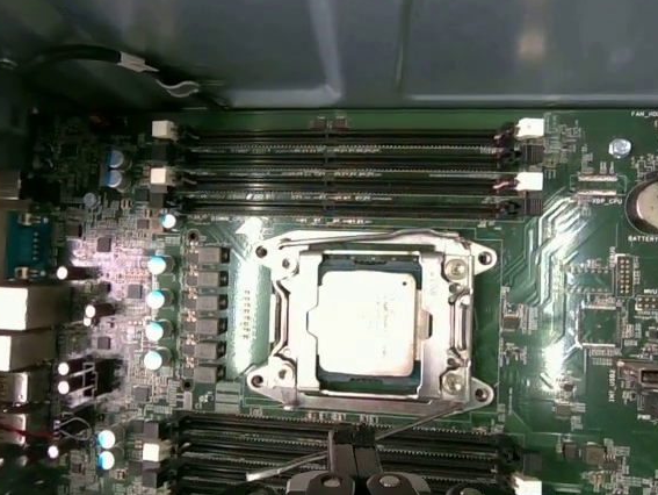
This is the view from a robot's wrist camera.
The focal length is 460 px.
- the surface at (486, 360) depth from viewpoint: 19.0 cm
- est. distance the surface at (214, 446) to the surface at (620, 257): 18.6 cm
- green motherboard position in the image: (575, 305)
